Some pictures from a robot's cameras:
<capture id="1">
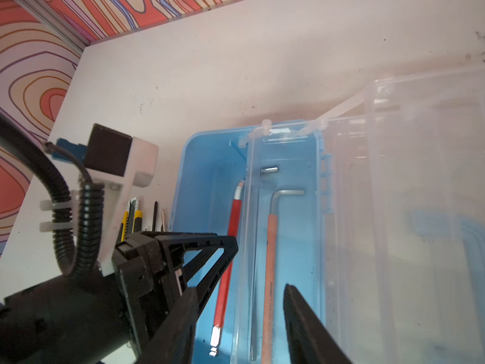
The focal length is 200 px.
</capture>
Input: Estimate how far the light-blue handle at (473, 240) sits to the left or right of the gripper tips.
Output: 21.4 cm right
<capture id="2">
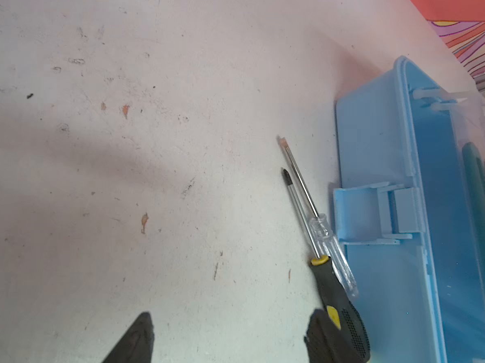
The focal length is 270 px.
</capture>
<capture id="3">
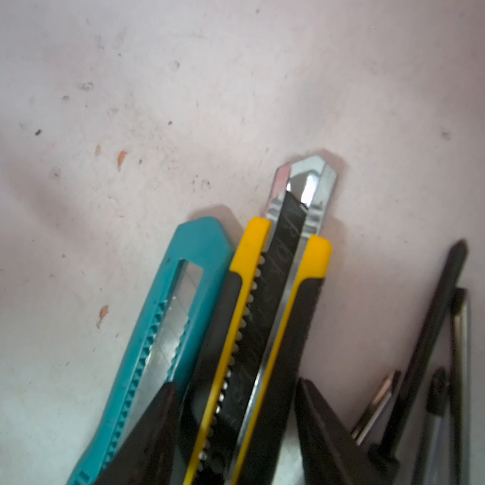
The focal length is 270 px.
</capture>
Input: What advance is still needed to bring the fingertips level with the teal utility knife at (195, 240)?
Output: 2.8 cm
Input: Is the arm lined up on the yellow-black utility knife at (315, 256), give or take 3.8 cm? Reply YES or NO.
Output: NO
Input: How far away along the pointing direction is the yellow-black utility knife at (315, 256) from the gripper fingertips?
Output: 1.2 cm
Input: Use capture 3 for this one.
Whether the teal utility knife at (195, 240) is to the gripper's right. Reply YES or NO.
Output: NO
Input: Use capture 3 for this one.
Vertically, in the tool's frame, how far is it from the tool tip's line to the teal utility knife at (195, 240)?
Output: 4.3 cm up
